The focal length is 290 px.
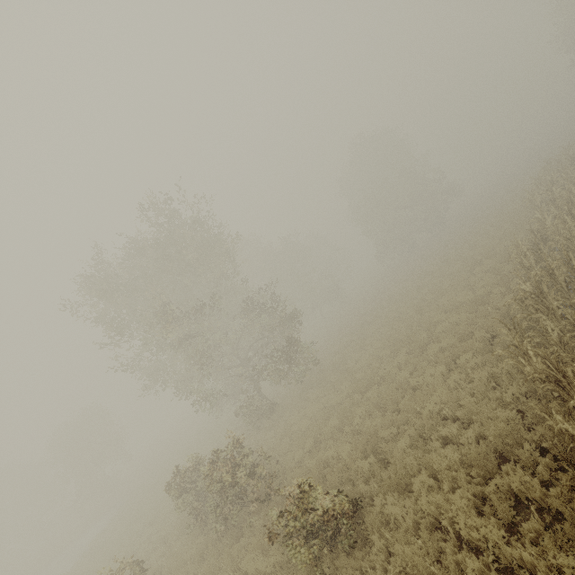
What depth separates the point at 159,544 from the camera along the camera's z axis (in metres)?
14.9

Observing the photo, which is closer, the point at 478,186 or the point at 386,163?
the point at 386,163

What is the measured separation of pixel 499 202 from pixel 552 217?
59.3 feet

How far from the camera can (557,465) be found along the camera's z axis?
5836mm

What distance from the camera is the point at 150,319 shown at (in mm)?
18641

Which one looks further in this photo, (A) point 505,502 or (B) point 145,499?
(B) point 145,499

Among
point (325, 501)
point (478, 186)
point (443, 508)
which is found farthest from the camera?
point (478, 186)

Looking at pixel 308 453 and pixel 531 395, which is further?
pixel 308 453

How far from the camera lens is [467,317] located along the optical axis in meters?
13.1

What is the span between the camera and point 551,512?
5.25 meters

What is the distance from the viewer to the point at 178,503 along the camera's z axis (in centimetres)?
1269

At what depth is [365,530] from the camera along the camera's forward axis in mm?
7180

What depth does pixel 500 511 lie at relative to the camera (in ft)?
18.4

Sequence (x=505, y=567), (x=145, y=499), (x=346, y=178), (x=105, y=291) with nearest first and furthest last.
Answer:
(x=505, y=567)
(x=105, y=291)
(x=145, y=499)
(x=346, y=178)

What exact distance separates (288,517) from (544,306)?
30.4 ft

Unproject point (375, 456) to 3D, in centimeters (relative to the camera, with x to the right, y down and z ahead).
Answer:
(288, 557, 945)

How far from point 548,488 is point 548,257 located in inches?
361

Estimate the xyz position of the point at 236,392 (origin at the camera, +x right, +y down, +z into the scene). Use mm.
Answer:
(-4626, 9540, 26203)

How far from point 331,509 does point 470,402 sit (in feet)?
15.9

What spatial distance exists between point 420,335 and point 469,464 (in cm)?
852
